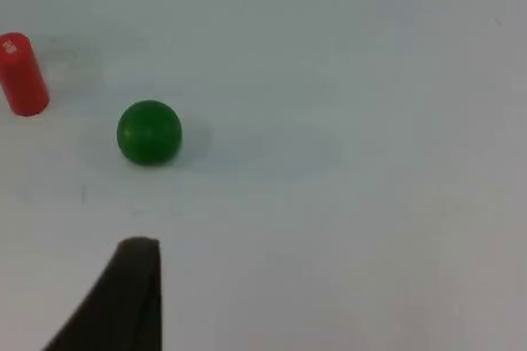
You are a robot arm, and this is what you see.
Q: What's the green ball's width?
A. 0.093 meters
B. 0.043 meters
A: B.
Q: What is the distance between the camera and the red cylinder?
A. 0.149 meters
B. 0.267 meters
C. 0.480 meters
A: C.
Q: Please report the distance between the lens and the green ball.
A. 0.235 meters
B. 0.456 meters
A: B.
